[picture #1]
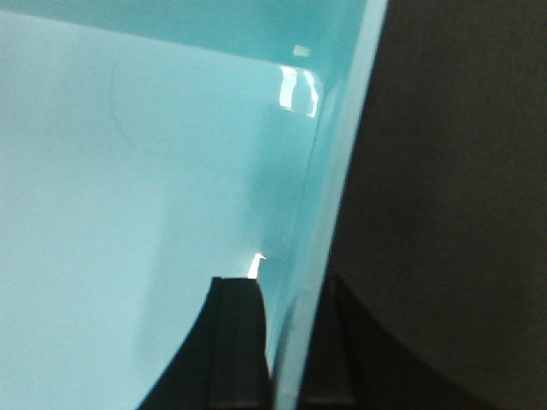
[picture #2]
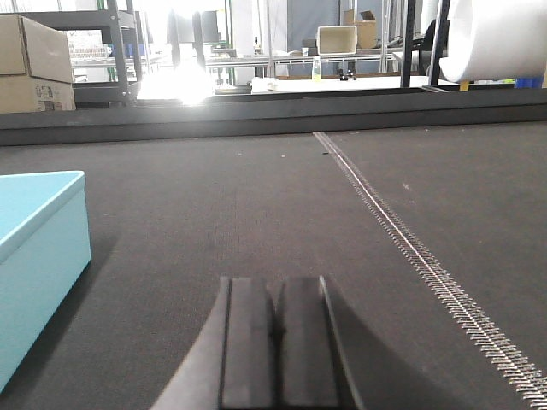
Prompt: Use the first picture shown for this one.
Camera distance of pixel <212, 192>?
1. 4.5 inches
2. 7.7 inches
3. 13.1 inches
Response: 2

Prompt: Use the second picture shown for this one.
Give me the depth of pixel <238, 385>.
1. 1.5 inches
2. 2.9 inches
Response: 2

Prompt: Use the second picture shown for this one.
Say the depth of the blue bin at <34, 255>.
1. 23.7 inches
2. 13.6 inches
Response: 2

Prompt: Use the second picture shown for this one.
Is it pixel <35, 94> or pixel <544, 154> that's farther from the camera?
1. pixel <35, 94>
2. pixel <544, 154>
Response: 1

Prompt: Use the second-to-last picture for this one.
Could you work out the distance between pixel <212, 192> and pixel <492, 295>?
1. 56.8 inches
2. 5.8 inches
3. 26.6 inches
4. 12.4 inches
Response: 2

